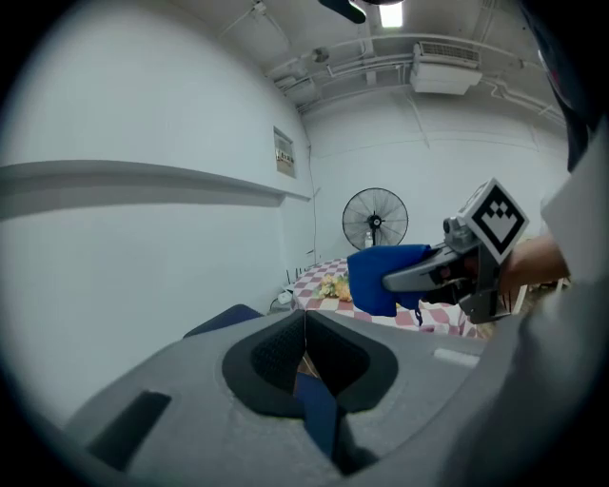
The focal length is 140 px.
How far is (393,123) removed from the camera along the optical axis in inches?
57.23

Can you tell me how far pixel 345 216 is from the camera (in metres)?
1.667

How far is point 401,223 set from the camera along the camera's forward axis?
1.432 metres

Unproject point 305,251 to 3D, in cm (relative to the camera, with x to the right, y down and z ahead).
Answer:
(2.1, 14.1, 196.0)

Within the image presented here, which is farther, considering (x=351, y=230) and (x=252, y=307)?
(x=351, y=230)

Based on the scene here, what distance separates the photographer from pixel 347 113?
167.3 centimetres

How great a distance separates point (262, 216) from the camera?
4.357 feet

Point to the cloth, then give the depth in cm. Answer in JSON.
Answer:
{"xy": [378, 276], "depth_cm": 17.9}

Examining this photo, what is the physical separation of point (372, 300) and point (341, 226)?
1.900 metres

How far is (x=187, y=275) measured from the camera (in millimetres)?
691

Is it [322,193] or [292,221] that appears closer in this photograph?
[292,221]

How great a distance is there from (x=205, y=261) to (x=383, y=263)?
0.972 metres

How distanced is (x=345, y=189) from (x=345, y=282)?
1651 mm

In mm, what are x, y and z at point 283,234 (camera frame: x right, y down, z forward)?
(-246, -80, 1633)

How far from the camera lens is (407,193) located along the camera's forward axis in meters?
1.575

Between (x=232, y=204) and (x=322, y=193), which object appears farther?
(x=322, y=193)

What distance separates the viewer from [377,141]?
5.274 feet

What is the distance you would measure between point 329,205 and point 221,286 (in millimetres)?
1708
